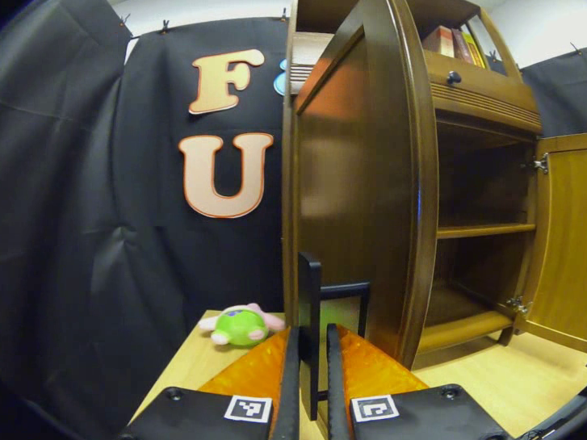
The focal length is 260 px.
Give me the depth of the point at (170, 194). (in mm) Format: JSON

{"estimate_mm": 868}

From this vantage point, how far off is the point at (504, 253)? (in mm) Format: JSON

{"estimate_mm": 503}

What is the true 3D distance from the point at (170, 194) to the point at (504, 253)? (in mm) Format: JSON

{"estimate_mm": 1080}

From this vantage point, how far off is the point at (416, 199)? (in mm) Format: JSON

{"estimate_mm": 99}

depth from camera for the point at (165, 249)
(in mm) Format: JSON

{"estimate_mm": 910}

Please report the distance between the lens and the point at (510, 207). (in mm) Format: JSON

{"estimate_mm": 476}

hey which is further back, the point at (424, 253) or the point at (164, 45)
Format: JSON

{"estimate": "point at (164, 45)"}

Compute the norm of the vector from the point at (510, 207) to the point at (424, 253). (in mm) Format: JSON

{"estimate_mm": 613}

